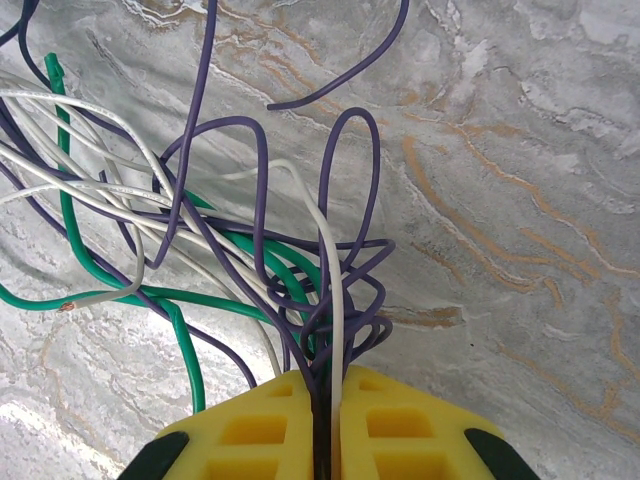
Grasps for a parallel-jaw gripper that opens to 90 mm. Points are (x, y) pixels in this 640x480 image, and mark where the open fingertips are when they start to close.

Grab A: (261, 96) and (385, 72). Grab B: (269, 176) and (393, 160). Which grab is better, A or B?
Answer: B

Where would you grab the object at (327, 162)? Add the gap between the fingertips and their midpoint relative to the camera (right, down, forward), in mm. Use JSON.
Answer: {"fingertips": [[286, 169], [373, 169]], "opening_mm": 25, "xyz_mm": [2, -20, 111]}

